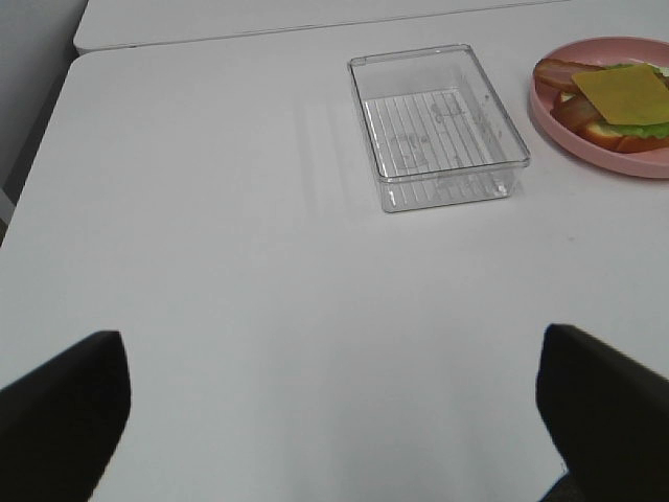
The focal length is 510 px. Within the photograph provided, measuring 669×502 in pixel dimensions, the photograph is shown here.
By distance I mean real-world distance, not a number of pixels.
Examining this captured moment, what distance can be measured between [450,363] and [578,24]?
1.671 feet

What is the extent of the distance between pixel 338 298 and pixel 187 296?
12.4 cm

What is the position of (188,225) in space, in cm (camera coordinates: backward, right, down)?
(-47.6, -13.3, -0.3)

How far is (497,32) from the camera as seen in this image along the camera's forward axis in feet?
2.164

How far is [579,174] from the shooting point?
1.622 ft

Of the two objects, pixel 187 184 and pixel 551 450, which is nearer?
pixel 551 450

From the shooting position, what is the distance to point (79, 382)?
0.099 metres

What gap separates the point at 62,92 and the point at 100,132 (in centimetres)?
10.3

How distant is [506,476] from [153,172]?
1.348 feet

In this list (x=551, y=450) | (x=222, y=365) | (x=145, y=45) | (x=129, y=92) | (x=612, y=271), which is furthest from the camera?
(x=145, y=45)

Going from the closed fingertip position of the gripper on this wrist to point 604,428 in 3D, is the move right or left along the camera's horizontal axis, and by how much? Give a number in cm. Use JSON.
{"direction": "right", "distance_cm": 5.1}

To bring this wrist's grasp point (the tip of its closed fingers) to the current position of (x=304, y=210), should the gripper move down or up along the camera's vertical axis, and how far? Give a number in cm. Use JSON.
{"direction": "up", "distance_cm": 4.8}

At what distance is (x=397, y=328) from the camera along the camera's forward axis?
15.63 inches

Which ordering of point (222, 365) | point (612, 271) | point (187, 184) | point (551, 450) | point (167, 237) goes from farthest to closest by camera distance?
1. point (187, 184)
2. point (167, 237)
3. point (612, 271)
4. point (222, 365)
5. point (551, 450)

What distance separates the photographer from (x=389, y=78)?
572 mm

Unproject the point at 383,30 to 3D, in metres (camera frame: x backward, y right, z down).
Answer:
(-0.676, 0.066, -0.257)

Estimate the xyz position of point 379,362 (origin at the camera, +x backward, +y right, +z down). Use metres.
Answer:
(-0.380, 0.035, 0.099)

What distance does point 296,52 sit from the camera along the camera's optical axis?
2.144 feet

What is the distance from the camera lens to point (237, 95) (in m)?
0.601

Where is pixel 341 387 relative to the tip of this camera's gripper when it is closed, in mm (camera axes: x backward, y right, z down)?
(-248, 6, 82)

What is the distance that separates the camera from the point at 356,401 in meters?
0.362

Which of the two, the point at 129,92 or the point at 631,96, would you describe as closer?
the point at 631,96

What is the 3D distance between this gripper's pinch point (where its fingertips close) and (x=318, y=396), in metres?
0.260

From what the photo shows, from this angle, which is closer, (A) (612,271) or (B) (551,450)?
(B) (551,450)

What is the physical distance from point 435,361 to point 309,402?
9.6cm

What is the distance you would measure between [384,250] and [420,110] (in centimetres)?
19.8

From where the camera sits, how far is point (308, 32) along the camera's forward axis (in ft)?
2.236
